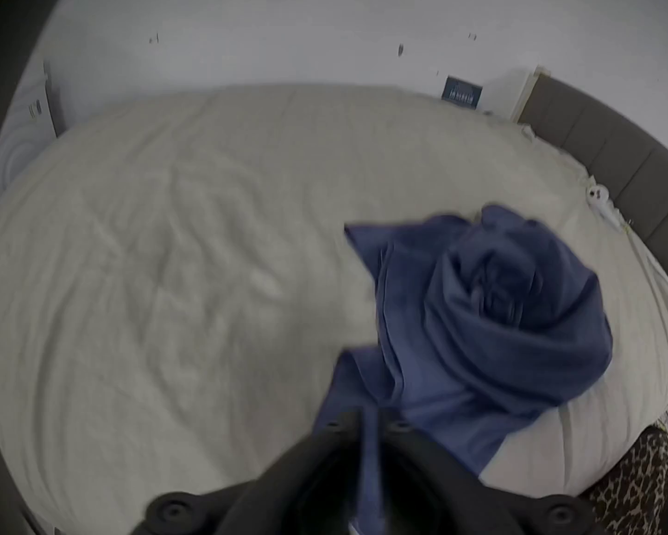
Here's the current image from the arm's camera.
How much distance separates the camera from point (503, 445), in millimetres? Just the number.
142

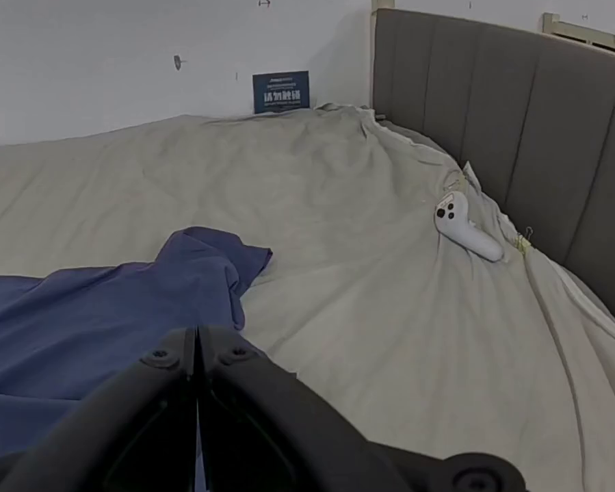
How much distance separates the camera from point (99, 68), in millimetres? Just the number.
923

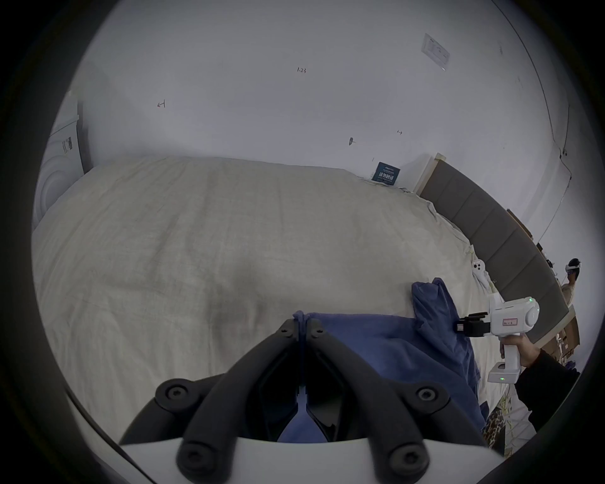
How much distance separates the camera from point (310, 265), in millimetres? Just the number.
372

